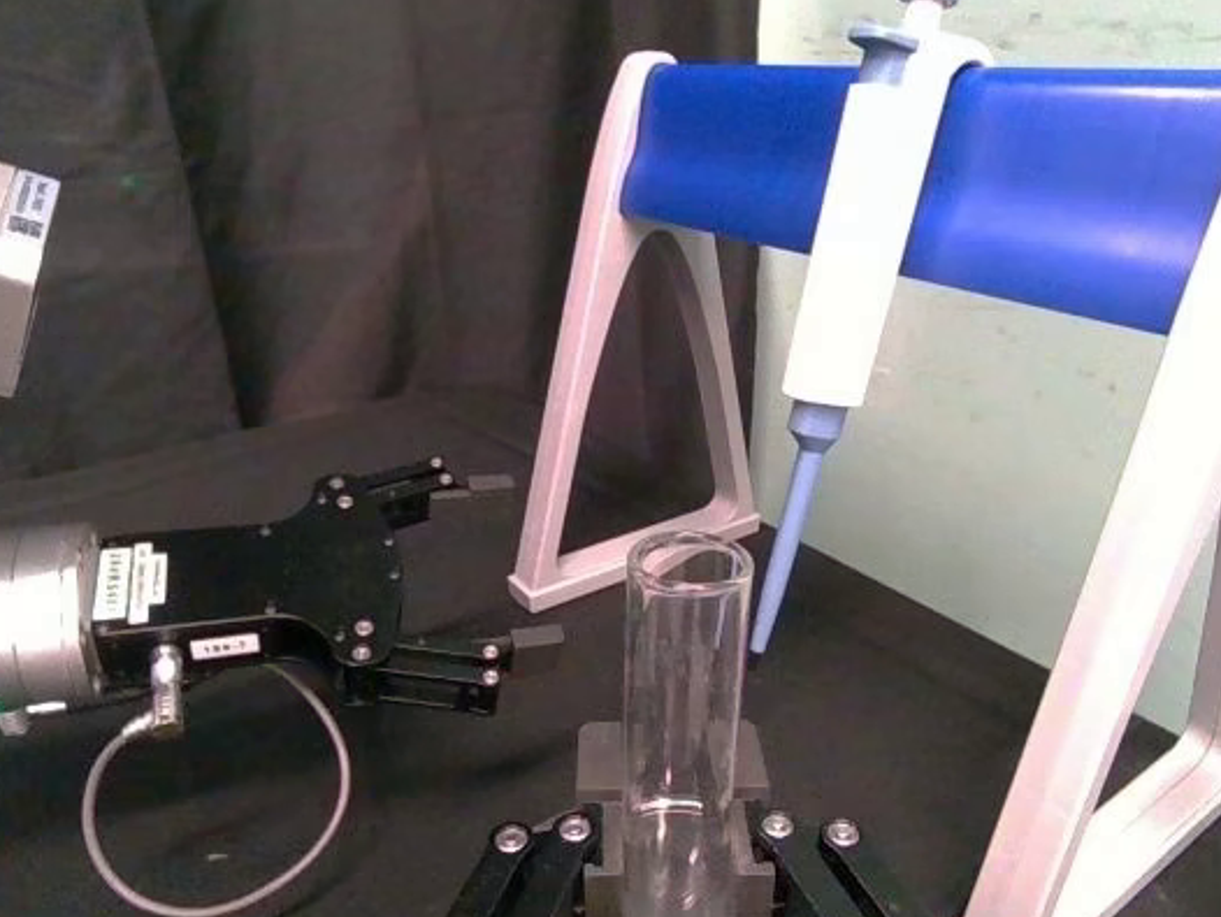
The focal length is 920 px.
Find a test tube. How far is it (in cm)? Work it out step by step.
Pixel: (704, 625)
Edges: (625, 732), (736, 735)
Apparent size = sqrt((736 - 625)^2 + (735 - 732)^2) = 111 px
True size ≈ 1.7 cm
Depth = focal length * true size / apparent size = 920 * 1.7 / 111 = 14.1 cm
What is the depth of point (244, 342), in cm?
69.7
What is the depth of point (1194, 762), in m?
0.37
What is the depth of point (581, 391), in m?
0.46
